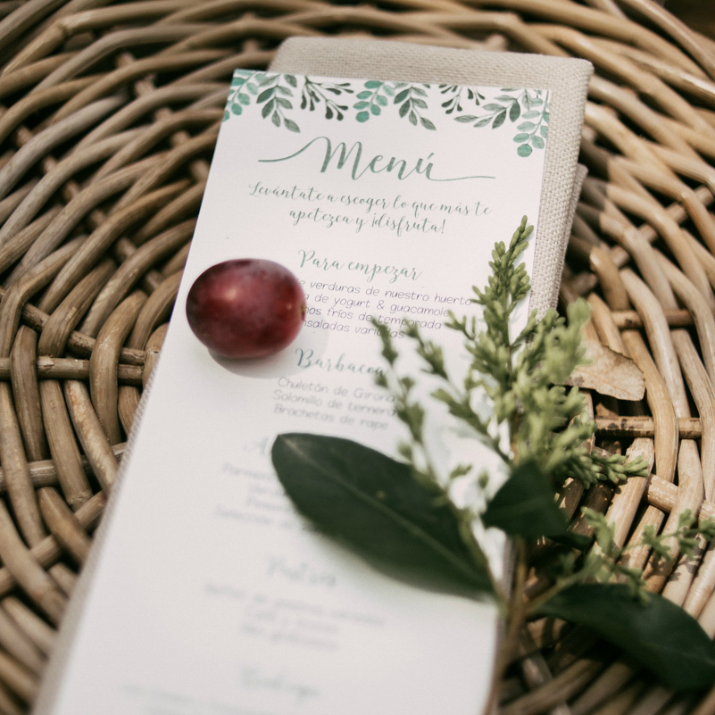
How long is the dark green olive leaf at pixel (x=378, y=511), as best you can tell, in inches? 2.5 inches
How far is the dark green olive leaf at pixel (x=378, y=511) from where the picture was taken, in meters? 0.188 meters
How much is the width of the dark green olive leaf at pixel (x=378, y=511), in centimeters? 2.4 centimeters
